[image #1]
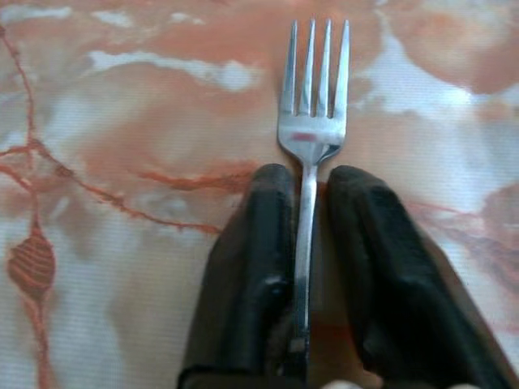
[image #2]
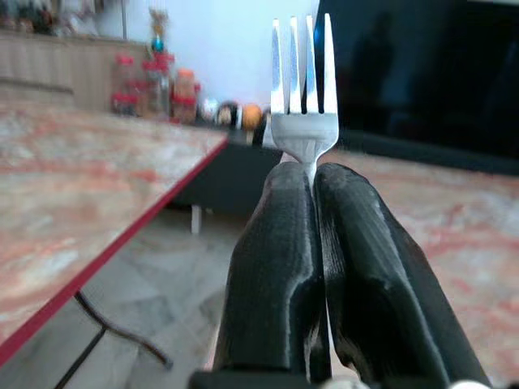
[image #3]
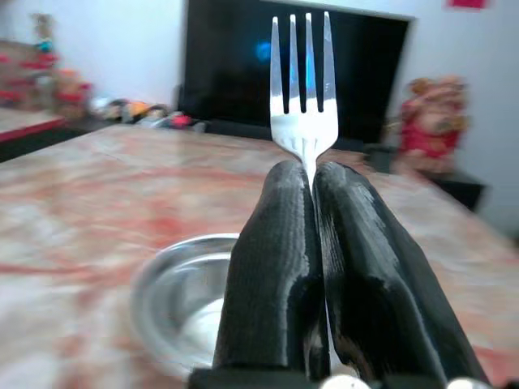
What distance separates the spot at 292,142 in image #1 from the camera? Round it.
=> 11 centimeters
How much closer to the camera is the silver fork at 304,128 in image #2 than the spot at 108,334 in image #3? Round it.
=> 14 centimeters
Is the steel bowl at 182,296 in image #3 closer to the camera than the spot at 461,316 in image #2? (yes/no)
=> yes
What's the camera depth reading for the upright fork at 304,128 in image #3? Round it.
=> 11 centimeters
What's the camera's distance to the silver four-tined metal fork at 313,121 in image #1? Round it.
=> 12 centimeters
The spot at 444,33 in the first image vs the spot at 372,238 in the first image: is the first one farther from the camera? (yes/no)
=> yes
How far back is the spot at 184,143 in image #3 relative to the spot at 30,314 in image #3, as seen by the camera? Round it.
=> 63 centimeters
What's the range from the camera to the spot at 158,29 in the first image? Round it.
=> 14 centimeters
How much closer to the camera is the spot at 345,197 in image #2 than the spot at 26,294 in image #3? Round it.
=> 21 centimeters
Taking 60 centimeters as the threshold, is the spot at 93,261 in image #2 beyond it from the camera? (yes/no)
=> no
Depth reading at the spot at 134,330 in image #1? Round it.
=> 9 centimeters
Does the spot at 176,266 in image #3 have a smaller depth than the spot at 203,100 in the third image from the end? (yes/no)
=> no
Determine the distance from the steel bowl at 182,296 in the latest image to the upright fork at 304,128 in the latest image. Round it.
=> 20 centimeters
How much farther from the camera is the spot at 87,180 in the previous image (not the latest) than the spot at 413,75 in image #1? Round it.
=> 41 centimeters
